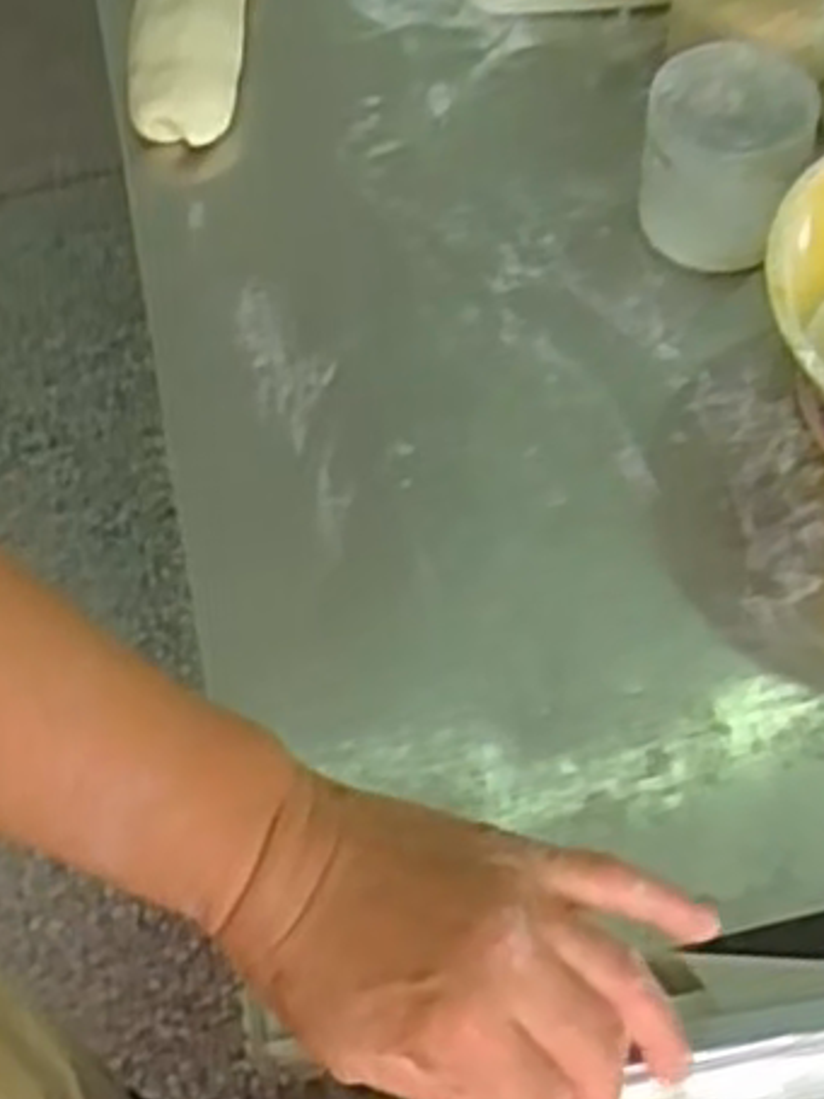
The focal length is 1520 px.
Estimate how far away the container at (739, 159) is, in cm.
78.4
